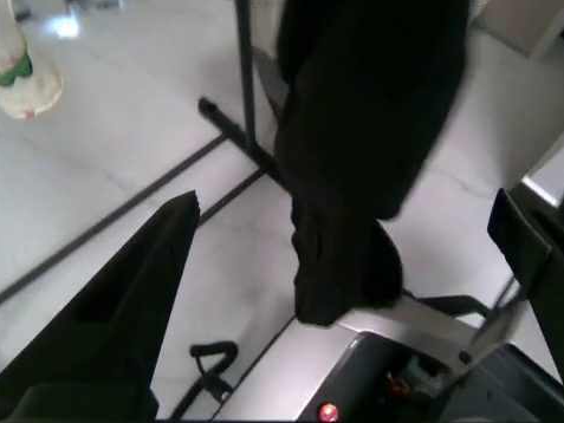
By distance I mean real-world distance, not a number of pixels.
**I'm wondering how far the spot at 98,89 is from the spot at 59,129.**
6.1 inches.

**What's the camera depth reading for the spot at 59,129?**
39.8 inches.

**Which of the spot at 180,164 and the spot at 311,405 is at the greater distance from the camera?**
The spot at 180,164.

**Give me the depth of the spot at 98,89.**
42.4 inches.

**Would you say the spot at 232,156 sits under 74 inches away from the camera? Reply YES or NO.**
YES.

**How far is the spot at 59,242 from me, looking through this camera?**
34.5 inches.

